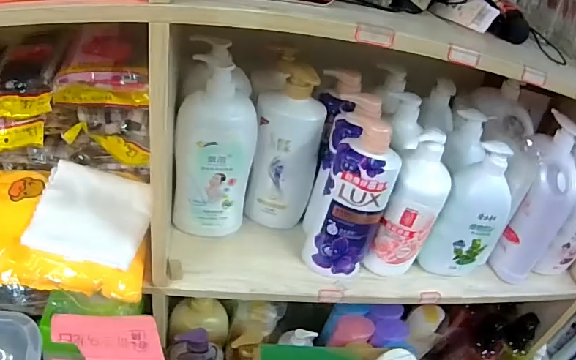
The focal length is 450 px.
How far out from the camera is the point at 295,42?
2.150 ft

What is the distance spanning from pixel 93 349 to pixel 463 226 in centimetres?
54.2

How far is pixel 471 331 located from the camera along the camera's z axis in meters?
0.874

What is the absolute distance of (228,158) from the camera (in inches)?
23.02

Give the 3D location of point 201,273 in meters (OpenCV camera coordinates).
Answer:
(-0.119, 0.130, 0.609)

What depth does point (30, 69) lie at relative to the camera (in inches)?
21.97

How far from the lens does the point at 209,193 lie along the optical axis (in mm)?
605

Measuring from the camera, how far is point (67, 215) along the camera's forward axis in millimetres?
542

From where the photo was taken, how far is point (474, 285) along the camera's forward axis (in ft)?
2.322

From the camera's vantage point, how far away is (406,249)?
0.629 meters

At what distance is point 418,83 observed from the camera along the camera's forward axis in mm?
737

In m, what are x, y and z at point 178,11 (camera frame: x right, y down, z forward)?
(-0.085, -0.142, 0.352)

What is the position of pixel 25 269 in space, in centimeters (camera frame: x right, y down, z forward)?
(-32.9, 11.2, 49.5)
